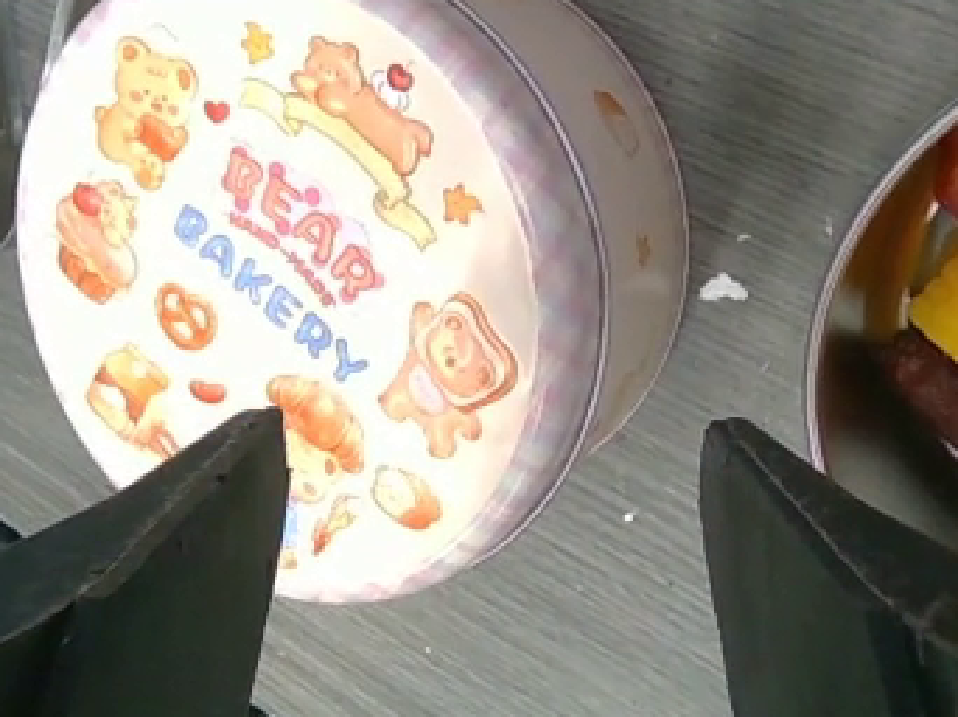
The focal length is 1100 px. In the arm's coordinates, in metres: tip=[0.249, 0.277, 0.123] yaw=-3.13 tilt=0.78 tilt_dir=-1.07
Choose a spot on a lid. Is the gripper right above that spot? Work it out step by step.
Lid: at (306, 203)
Going straight down, the gripper lands at: (646, 334)
Offset right in the picture ≈ -0.059 m
Offset up in the picture ≈ 0.026 m
Picture right, in the arm's axes = (cos(yaw), sin(yaw)) = (cos(-3.13), sin(-3.13)) = (-1.000, -0.012)
Picture up, in the arm's axes = (-sin(yaw), cos(yaw)) = (0.012, -1.000)
Move = offset right × picture right + offset up × picture up = -0.059 × (-1.000, -0.012) + 0.026 × (0.012, -1.000) = (0.059, -0.025) m
Goal = tip + move = (0.249, 0.277) + (0.059, -0.025) = (0.308, 0.252) m
Distance to move = √(0.059² + (-0.025)²) = 0.064 m
Lined up (within 0.02 m)? 0.064 ≥ 0.02, so no
